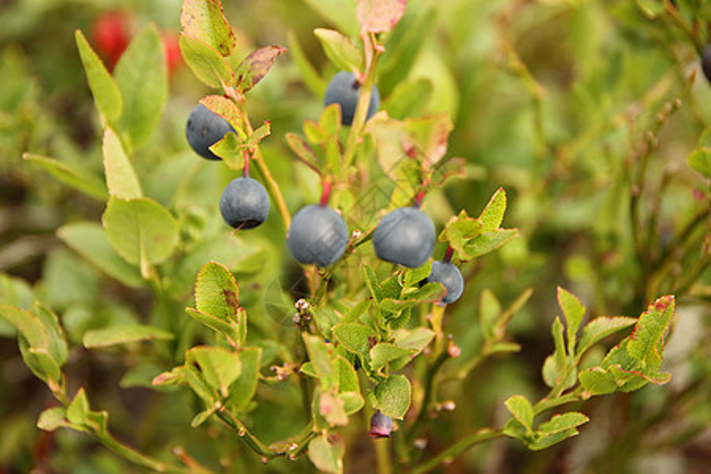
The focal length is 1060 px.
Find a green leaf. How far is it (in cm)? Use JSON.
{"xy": [141, 86], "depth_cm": 17.5}
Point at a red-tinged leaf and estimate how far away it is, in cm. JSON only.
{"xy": [651, 334], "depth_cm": 14.0}
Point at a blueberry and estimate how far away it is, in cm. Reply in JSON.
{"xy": [318, 236], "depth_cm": 13.0}
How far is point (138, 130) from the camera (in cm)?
17.5
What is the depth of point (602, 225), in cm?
20.9
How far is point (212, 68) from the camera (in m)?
0.14
